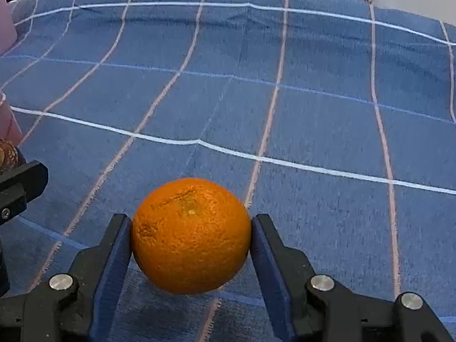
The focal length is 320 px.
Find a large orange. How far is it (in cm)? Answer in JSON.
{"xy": [191, 227], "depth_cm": 10.2}
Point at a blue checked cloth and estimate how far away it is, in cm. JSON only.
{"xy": [382, 135], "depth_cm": 20.2}
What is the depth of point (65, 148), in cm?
21.3
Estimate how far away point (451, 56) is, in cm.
21.7
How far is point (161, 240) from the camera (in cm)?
10.1
